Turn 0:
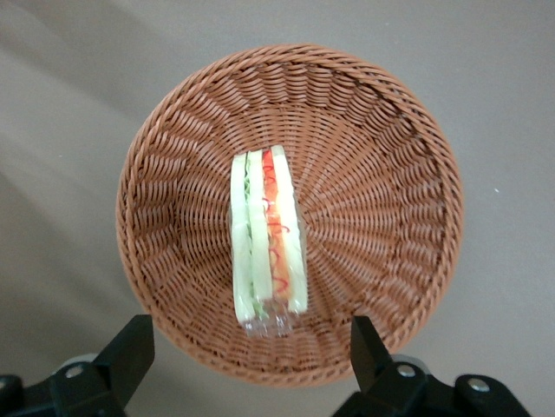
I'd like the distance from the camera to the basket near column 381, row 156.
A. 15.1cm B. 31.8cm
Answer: B. 31.8cm
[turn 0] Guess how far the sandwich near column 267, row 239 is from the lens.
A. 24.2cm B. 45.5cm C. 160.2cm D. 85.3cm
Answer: A. 24.2cm
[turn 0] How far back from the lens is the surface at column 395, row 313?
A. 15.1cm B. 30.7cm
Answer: B. 30.7cm
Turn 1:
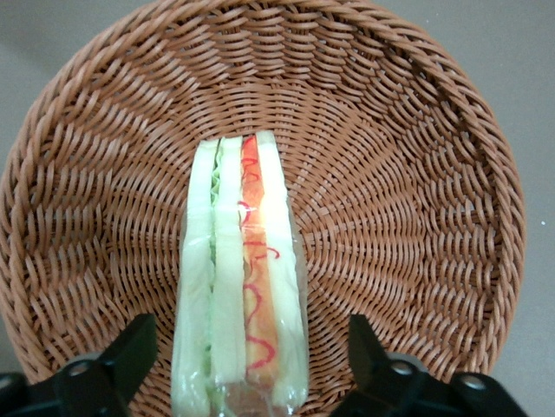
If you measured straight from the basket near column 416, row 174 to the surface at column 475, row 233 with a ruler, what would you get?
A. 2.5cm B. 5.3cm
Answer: B. 5.3cm
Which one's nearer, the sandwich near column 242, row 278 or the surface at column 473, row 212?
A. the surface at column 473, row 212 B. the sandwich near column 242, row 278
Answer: B. the sandwich near column 242, row 278
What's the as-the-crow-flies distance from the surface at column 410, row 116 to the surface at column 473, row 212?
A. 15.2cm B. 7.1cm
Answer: B. 7.1cm
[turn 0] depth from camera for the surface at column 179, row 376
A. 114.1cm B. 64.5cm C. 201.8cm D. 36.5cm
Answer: D. 36.5cm
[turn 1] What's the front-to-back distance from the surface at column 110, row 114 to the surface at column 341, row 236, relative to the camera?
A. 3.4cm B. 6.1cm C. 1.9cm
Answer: A. 3.4cm
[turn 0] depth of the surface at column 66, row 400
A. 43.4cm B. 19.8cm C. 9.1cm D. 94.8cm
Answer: C. 9.1cm
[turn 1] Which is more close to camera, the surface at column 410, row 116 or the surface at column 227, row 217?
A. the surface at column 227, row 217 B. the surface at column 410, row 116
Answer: A. the surface at column 227, row 217
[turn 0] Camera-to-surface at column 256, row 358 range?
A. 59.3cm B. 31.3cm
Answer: B. 31.3cm
